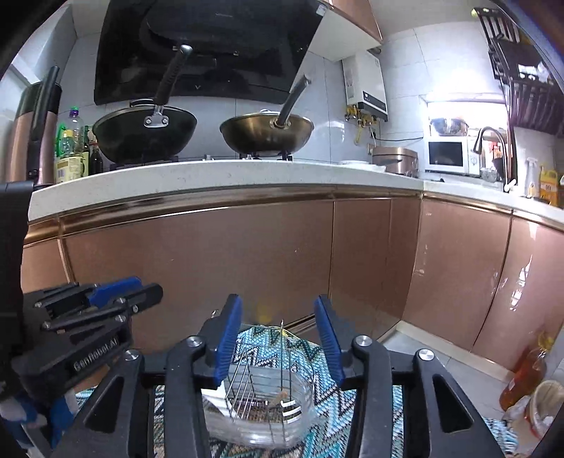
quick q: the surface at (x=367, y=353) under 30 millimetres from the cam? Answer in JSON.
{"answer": false}
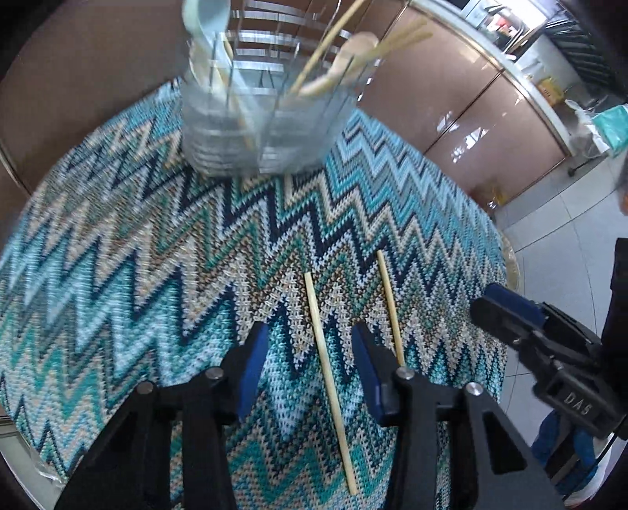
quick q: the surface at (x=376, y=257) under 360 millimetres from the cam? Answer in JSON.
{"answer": true}
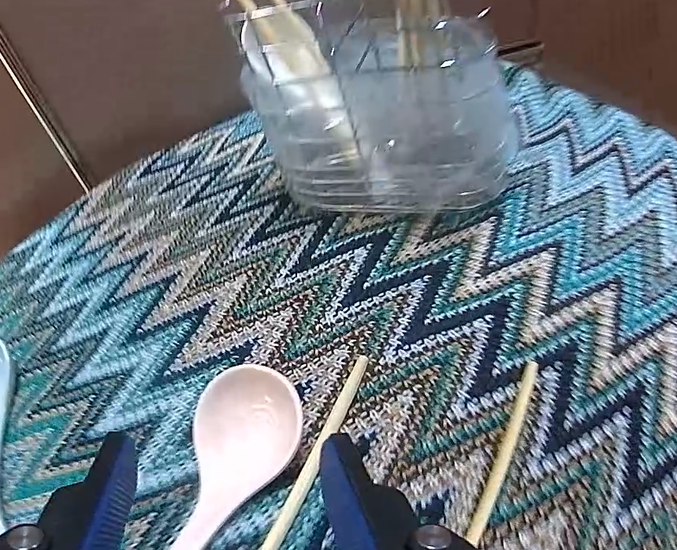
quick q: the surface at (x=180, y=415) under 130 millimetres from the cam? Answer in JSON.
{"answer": false}
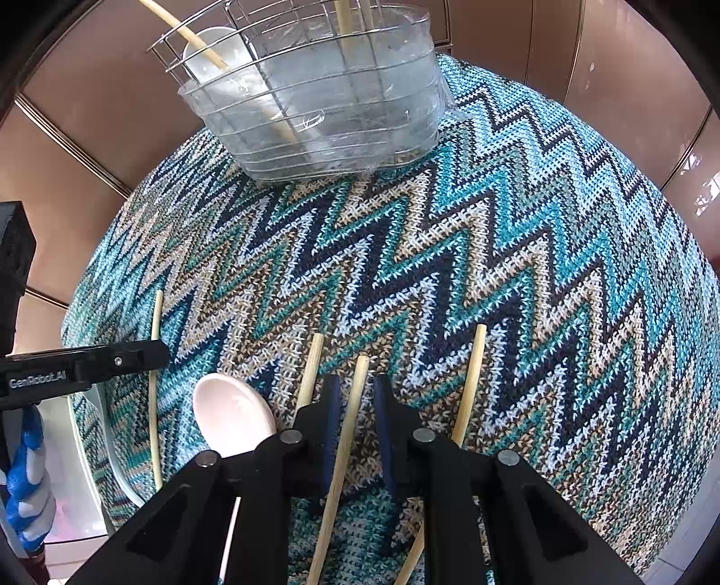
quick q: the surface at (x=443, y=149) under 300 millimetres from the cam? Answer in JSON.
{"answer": true}
